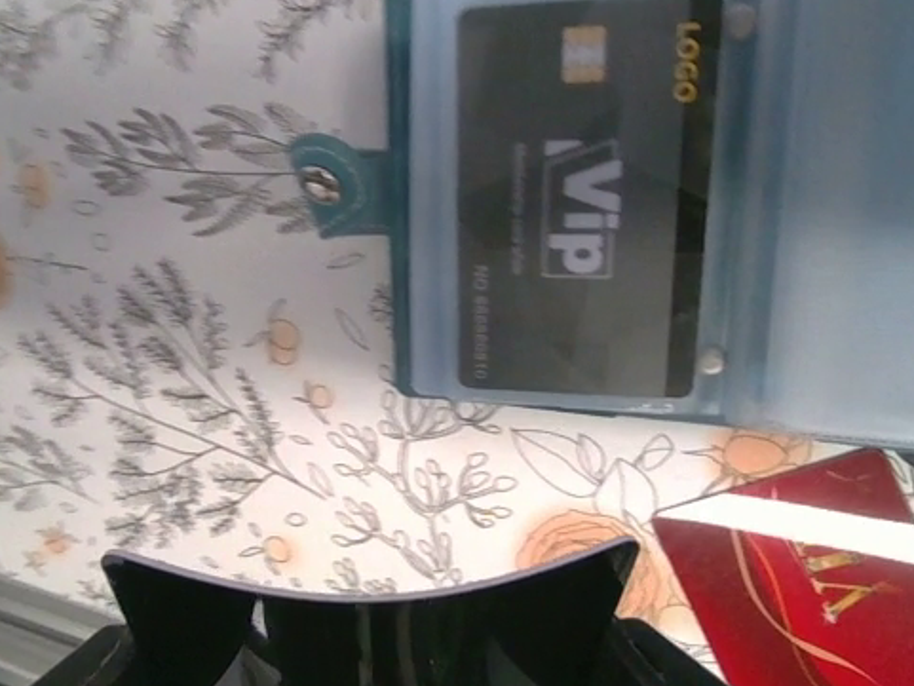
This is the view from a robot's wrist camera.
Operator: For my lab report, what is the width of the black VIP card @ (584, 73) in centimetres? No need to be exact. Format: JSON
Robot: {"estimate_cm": 5}
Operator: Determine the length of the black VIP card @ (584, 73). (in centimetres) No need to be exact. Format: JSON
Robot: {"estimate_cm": 8}
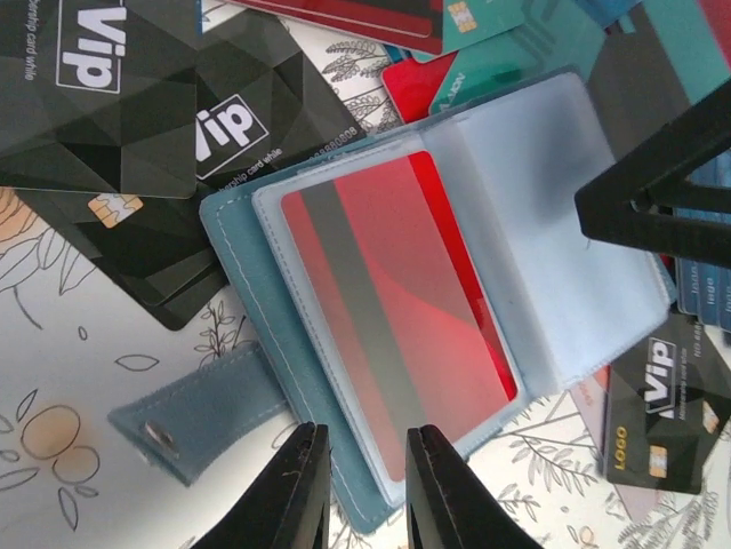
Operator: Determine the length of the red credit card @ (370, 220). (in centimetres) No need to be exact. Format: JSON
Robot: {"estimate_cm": 8}
